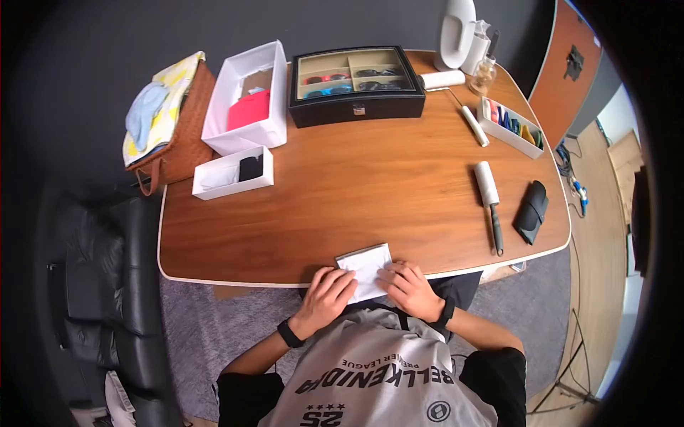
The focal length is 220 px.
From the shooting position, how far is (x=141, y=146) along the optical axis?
0.397 meters

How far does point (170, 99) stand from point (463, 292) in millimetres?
989

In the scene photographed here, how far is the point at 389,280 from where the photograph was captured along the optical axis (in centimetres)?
39.3

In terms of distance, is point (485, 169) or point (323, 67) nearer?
point (485, 169)

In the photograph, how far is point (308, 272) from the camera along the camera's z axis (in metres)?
0.469

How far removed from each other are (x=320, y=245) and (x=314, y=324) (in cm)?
17.0

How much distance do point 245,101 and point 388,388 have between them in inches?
29.27

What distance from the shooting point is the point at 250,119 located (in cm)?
54.4

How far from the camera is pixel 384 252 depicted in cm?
42.7

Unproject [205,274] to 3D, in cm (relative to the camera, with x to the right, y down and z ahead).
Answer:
(-29.7, 14.2, 52.1)

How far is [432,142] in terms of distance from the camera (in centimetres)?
45.9

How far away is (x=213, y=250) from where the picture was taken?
527mm

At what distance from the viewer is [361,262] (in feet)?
1.428

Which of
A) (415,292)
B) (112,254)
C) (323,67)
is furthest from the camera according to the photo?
(112,254)

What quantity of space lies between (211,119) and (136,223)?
1109 mm

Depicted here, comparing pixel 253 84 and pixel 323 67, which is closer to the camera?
pixel 323 67

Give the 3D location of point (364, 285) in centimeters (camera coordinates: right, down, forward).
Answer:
(9.7, 12.9, 42.1)

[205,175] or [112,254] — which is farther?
[112,254]

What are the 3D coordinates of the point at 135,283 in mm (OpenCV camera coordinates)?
(-1194, 409, 1035)

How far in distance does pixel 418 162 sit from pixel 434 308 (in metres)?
0.325

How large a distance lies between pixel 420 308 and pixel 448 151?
14.67 inches

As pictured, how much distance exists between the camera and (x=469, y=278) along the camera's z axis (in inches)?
20.61

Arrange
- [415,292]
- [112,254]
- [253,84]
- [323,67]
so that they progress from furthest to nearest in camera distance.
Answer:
[112,254]
[253,84]
[323,67]
[415,292]
